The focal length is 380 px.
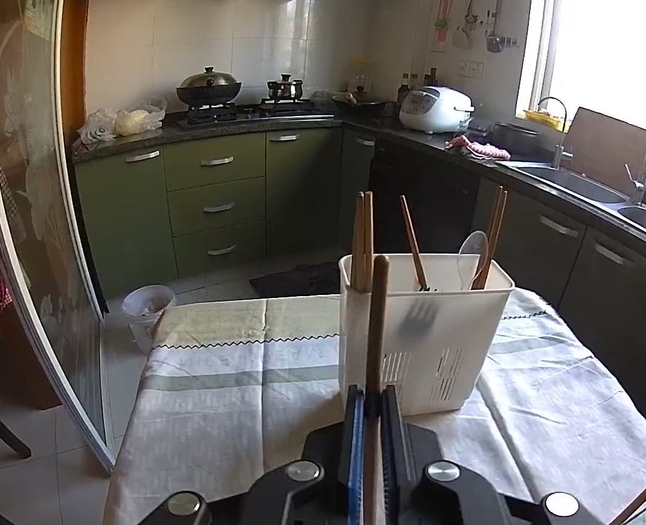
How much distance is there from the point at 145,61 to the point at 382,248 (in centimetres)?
160.2

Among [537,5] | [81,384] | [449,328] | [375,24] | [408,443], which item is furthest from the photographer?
[375,24]

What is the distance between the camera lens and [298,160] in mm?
1775

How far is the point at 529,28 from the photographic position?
129.8 centimetres

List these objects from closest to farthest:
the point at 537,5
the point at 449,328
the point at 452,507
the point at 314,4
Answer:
the point at 452,507 < the point at 449,328 < the point at 537,5 < the point at 314,4

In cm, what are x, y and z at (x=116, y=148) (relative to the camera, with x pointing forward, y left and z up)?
(136.0, 86.3, 48.5)

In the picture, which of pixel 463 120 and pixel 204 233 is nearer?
pixel 463 120

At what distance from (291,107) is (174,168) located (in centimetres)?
70.5

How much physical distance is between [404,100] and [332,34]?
0.88m

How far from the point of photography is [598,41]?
111.4cm

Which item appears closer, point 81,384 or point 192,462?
point 192,462

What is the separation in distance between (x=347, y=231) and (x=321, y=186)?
0.27 metres

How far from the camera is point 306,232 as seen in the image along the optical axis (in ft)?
6.54

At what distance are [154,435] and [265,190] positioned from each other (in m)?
1.54

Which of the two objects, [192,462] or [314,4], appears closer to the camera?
[192,462]

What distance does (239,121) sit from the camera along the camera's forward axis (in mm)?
1631

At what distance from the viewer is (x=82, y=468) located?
0.92 meters

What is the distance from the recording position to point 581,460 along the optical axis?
28.6 cm

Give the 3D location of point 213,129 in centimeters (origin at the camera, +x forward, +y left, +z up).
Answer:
(153.1, 48.0, 57.7)

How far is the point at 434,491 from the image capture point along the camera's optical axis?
0.07 m

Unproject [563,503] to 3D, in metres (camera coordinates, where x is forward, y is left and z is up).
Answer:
(0.054, -0.048, -0.048)

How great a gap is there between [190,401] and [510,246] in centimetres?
101.5

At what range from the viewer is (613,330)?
30.14 inches
